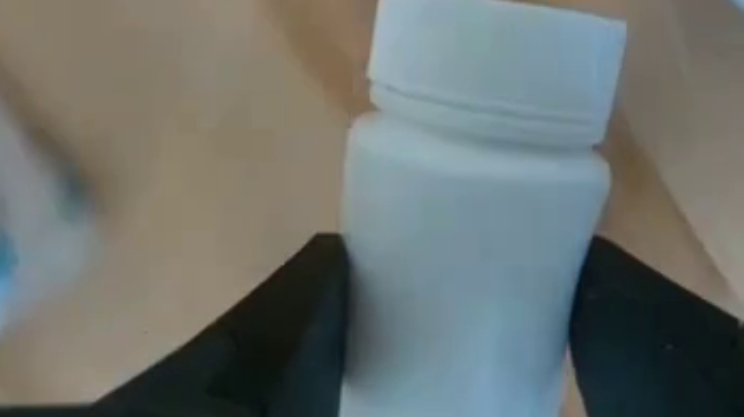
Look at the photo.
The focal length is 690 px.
<question>How long is the cap located at 488,65 please, in cm? A rough figure will do. Number only.</question>
<answer>3</answer>
<question>What's the depth to the cap located at 488,65, in cm? A rough figure will do. Number only.</question>
<answer>8</answer>
